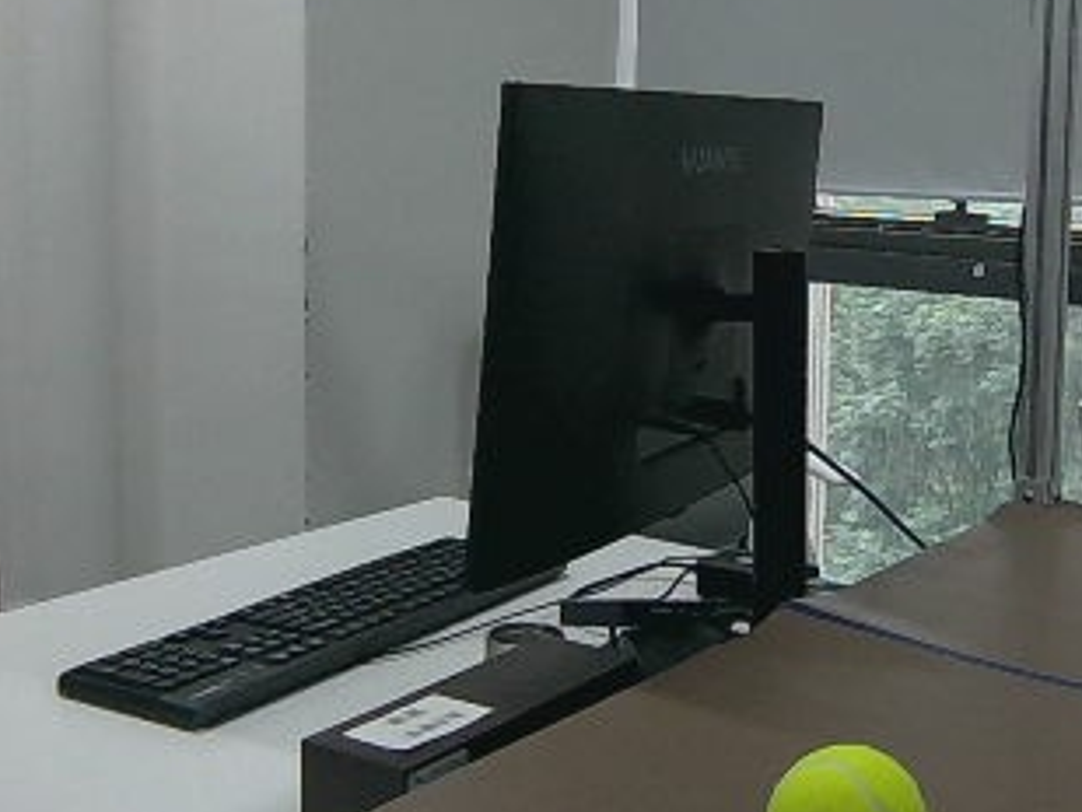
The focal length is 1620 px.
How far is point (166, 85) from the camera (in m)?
2.462
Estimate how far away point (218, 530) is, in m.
2.494
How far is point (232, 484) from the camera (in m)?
2.470
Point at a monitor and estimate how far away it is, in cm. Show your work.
Pixel: (653, 211)
Opposite edges: (638, 530), (663, 93)
Size in pixels = √((663 - 638)² + (530 - 93)²) = 438 px
Real size ≈ 31.8 cm
Distance from the camera = focal length · real size / size in pixels = 1620 · 31.8 / 438 = 117.6 cm
